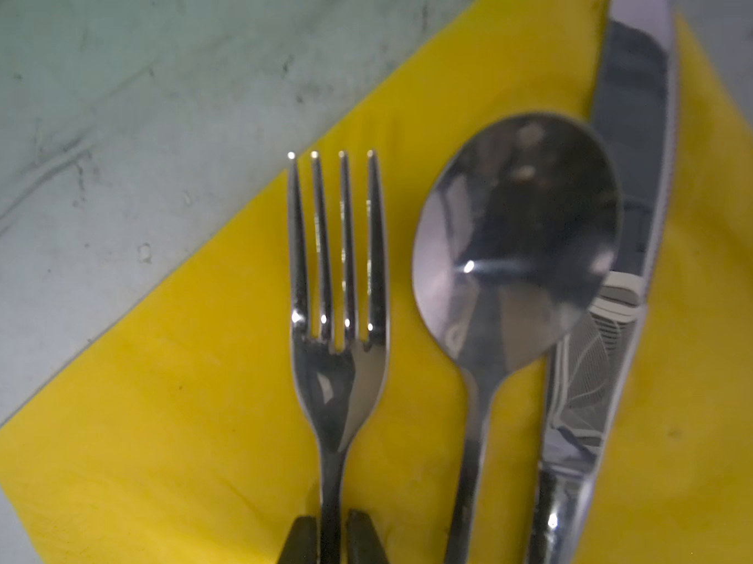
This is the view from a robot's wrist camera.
For a robot that picked up the knife at (634, 98), which way would it carry it to reach the fork at (340, 376), left or right in the frame? left
Is it left or right that the spoon at (520, 219) needs to move in order to be horizontally centred in the image? left
